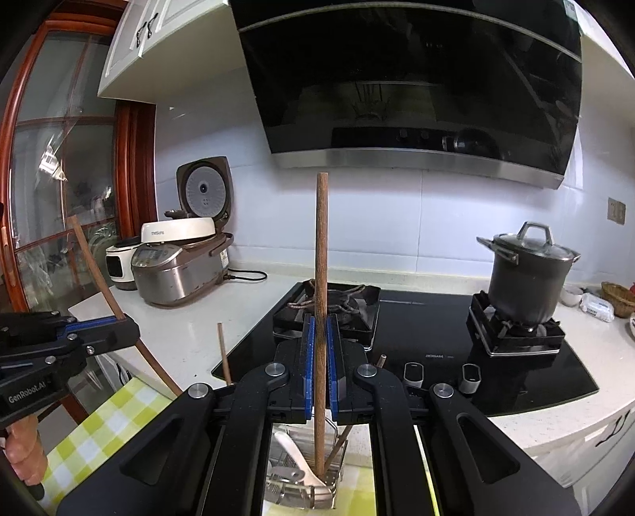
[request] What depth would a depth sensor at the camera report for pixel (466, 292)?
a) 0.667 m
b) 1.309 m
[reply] a) 0.667 m
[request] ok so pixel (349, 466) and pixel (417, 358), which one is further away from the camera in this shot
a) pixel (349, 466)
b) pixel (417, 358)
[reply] b) pixel (417, 358)
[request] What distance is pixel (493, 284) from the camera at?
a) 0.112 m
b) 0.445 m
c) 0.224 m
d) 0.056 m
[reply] b) 0.445 m
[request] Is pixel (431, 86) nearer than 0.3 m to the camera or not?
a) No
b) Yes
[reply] a) No
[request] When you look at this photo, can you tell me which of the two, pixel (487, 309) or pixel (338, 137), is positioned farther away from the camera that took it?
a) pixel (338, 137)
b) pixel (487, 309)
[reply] a) pixel (338, 137)
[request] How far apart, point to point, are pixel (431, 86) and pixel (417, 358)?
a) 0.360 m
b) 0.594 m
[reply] b) 0.594 m
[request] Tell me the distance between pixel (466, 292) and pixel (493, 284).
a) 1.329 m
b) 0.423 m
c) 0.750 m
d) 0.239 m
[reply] d) 0.239 m
